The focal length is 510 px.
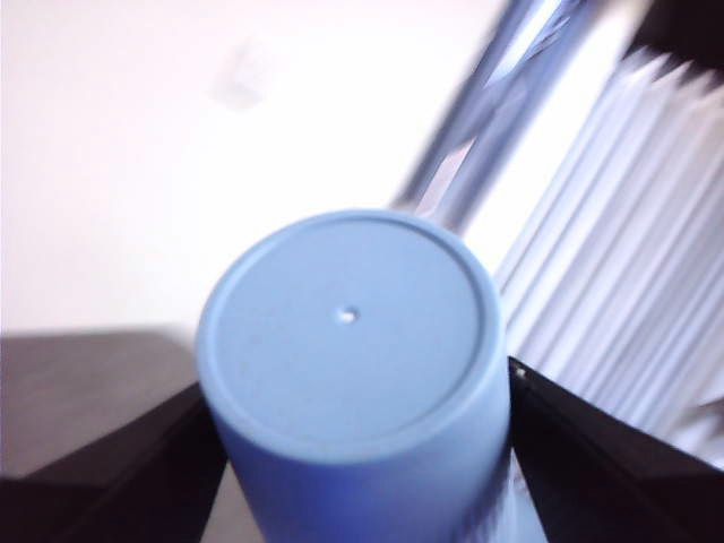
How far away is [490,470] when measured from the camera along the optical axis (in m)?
0.10

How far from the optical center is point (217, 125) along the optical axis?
0.86 meters

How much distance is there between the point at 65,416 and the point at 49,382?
0.07 metres

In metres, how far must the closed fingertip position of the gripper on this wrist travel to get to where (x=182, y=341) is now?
0.96

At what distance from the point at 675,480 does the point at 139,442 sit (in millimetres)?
84

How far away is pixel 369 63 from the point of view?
1137mm

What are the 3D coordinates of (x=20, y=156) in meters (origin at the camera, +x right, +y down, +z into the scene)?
(-0.427, -0.141, 0.629)

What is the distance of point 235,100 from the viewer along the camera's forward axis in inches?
34.34

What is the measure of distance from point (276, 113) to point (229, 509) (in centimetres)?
67.6

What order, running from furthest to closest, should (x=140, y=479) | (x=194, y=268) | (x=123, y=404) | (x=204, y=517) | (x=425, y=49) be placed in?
(x=425, y=49) > (x=194, y=268) > (x=123, y=404) > (x=204, y=517) > (x=140, y=479)

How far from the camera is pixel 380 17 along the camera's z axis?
3.565ft

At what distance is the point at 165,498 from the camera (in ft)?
0.30

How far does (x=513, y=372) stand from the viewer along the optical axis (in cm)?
12.1

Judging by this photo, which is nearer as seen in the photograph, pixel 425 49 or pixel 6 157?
pixel 6 157

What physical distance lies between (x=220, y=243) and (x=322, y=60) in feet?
1.36

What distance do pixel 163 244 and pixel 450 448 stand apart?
0.90 metres

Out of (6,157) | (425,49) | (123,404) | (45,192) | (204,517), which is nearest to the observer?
(204,517)

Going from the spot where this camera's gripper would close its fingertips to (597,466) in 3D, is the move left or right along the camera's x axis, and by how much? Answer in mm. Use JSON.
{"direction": "right", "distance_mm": 38}

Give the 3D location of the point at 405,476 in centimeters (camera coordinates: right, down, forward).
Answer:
(0.6, 3.3, 8.3)

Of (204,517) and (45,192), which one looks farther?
(45,192)

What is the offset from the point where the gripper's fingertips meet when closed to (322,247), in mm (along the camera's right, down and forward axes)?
(-10, -32, -25)

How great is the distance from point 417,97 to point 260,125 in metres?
0.57

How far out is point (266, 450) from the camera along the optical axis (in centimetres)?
8.2

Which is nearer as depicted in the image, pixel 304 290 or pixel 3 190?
pixel 304 290

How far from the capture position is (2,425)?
0.59 meters

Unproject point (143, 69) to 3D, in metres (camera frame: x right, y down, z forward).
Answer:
(-0.313, -0.279, 0.710)

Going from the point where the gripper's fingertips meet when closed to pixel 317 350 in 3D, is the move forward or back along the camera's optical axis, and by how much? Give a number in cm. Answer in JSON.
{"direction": "back", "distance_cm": 4.1}
